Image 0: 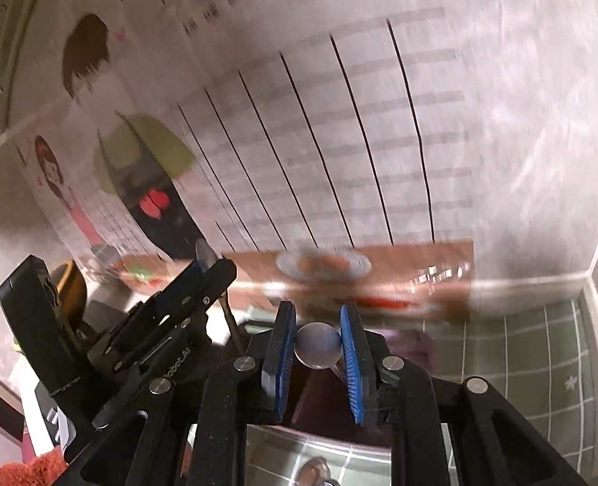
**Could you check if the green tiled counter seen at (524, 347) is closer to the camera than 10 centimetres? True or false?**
false

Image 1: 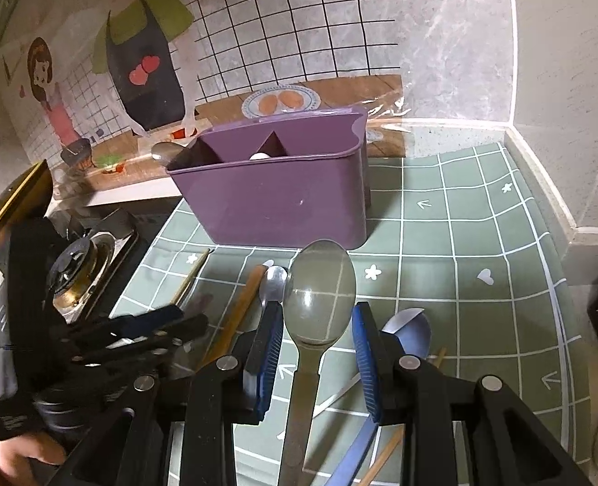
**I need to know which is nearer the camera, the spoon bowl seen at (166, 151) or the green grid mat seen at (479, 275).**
the green grid mat

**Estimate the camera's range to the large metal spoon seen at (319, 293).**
11.7 centimetres

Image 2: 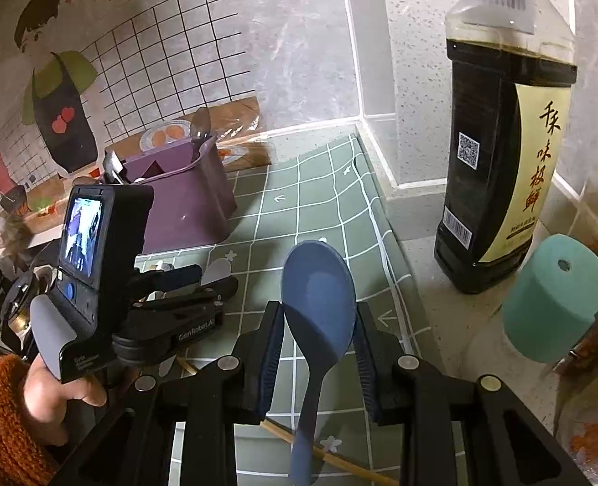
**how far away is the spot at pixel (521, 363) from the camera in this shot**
10.2 centimetres

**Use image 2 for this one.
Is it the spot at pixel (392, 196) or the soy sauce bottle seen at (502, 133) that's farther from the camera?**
the spot at pixel (392, 196)

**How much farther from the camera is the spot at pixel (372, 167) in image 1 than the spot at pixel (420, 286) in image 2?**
11.9 centimetres

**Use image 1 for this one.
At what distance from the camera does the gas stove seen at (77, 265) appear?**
31.2 centimetres

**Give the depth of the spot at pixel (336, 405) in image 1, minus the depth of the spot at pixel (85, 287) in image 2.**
4.9 centimetres

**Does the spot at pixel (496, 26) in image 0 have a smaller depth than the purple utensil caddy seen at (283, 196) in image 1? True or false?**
true

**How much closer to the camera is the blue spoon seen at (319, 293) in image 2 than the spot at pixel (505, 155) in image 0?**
4.4 centimetres

